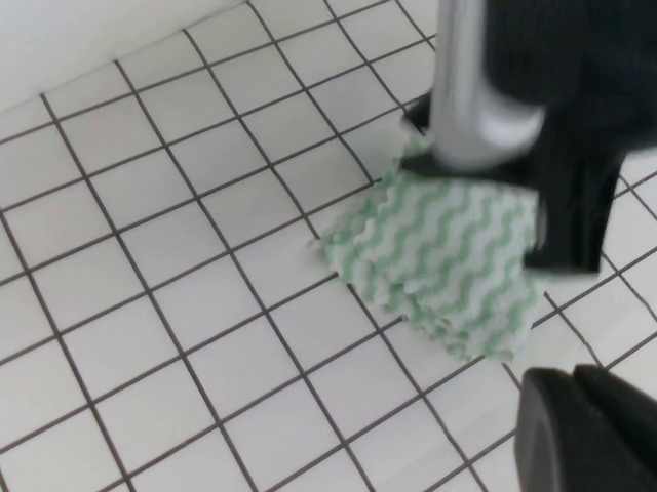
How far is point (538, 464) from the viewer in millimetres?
98

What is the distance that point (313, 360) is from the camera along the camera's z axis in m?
0.324

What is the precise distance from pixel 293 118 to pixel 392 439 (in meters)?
0.201

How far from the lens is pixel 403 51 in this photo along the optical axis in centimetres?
42.1

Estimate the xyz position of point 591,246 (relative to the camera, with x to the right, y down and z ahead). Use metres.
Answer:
(0.093, -0.003, 0.217)

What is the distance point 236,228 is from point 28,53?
0.483ft

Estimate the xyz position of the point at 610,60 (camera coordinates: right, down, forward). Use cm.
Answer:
(8.1, -5.5, 17.8)

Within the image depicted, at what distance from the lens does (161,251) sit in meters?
0.341

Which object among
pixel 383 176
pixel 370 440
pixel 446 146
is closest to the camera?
pixel 446 146

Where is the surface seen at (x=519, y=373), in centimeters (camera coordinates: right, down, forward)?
(10.4, 6.3, 33.2)

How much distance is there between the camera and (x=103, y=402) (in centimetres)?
30.5

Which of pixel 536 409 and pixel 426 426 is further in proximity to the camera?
pixel 426 426

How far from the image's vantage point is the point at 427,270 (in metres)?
0.350

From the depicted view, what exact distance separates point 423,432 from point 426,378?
0.027 meters

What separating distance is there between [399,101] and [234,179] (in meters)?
0.121

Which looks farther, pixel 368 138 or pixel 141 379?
pixel 368 138

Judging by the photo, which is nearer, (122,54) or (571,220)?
(571,220)

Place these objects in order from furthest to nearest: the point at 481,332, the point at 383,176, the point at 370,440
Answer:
1. the point at 383,176
2. the point at 481,332
3. the point at 370,440

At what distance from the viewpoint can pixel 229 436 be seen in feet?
0.997

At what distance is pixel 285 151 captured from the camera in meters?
0.377

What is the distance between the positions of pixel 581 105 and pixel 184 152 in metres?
0.241

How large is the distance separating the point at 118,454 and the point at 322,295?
0.128 meters

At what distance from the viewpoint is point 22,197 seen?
1.136 feet
